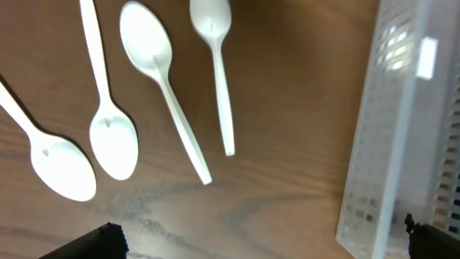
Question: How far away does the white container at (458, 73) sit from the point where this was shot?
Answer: 0.328 metres

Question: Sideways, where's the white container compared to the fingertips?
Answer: 0.212 metres to the right

